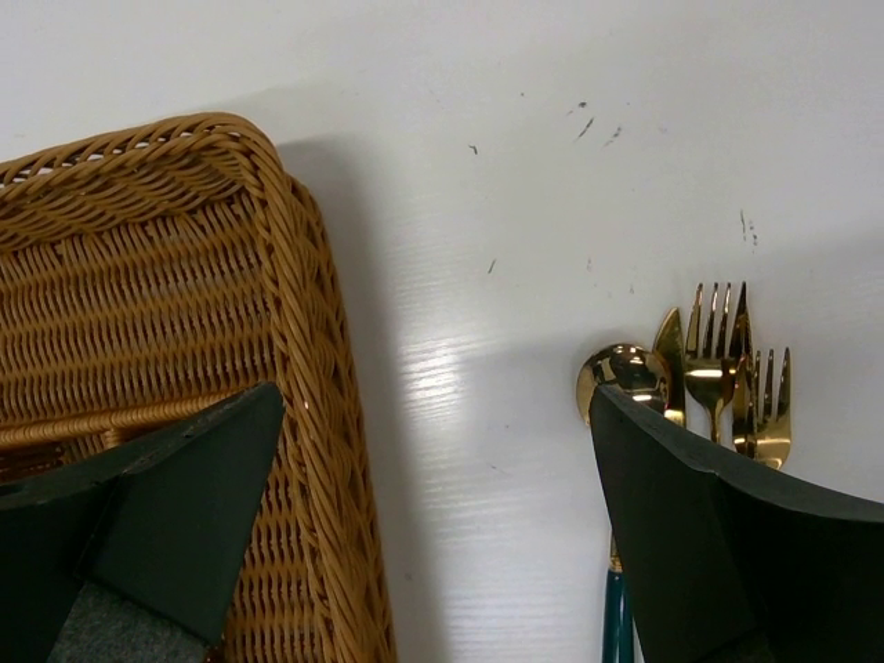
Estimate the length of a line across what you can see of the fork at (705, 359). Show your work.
Physical size ≈ 2.2 cm
Endpoints: (685, 357), (738, 364)
Apparent size = √((738 − 685)² + (364 − 357)²) = 53 px
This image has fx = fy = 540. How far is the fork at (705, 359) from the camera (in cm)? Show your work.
Depth = focal length × physical size ÷ apparent size = 540 × 2.2 ÷ 53 = 22.4 cm
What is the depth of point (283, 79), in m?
0.294
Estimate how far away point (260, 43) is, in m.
0.298
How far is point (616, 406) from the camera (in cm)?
12.5
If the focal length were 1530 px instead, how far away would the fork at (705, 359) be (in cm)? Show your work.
Depth = focal length × physical size ÷ apparent size = 1530 × 2.2 ÷ 53 = 63.5 cm
